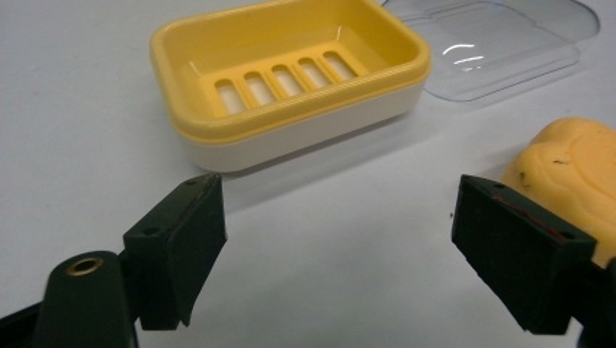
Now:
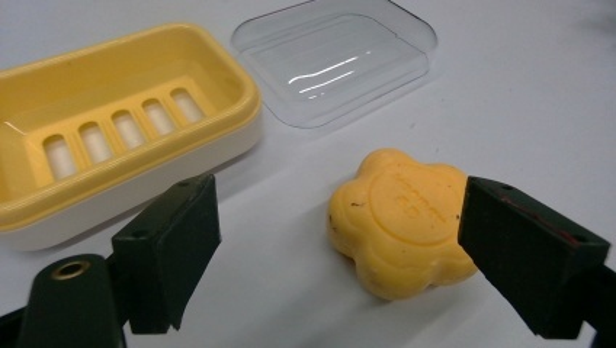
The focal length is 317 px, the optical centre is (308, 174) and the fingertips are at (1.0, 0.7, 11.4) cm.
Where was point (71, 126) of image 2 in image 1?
[239, 74]
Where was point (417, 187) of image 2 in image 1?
out of view
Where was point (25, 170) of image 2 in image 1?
[204, 104]
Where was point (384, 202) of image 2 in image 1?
[591, 163]
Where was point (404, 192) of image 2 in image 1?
[611, 157]
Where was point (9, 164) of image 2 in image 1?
[193, 97]
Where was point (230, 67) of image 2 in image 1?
[397, 29]
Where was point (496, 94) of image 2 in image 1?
out of view
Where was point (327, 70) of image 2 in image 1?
[479, 47]
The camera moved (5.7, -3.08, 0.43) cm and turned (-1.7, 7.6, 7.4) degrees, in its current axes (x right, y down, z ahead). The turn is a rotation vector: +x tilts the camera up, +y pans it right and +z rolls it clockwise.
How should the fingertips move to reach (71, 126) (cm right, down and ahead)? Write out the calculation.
In image 1: (239, 74)
Lens distortion: small
Without the rotation = (239, 74) rotated by (1.7, -7.6, -7.4) degrees = (179, 72)
Shift in x = 179 - 71 = 108 px
Pixels from centre = 179 - 308 = -129 px
Depth = (focal length * move right - pixels from centre * move ahead) / shift = (317 * 5.7 - (-129) * 0.43) / 108 = (1806.9 - (-55.47)) / 108 = 1862.37 / 108 = 17.2 cm
Right of the camera ≈ -13.0 cm
Down from the camera ≈ -2.6 cm
From the fingertips = (right, down, depth) - fingertips = (-13.0, -2.6, 17.2) - (1.0, 0.7, 11.4) = (-14.0, -3.3, 5.8) cm
Between the fingers? no
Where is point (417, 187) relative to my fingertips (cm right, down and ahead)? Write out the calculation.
In image 1: out of view, so can't triangulate
Depth ≈ 12.7 cm
Right of the camera = (x - centre x) * depth / focal length = (417 - 308) * 12.7 / 317 = 4.4 cm
Down from the camera = (y - centre y) * depth / focal length = (187 - 174) * 12.7 / 317 = 0.5 cm
From the fingertips = (right, down, depth) - fingertips = (4.4, 0.5, 12.7) - (1.0, 0.7, 11.4) = (3.4, -0.2, 1.3) cm
Between the fingers? maybe
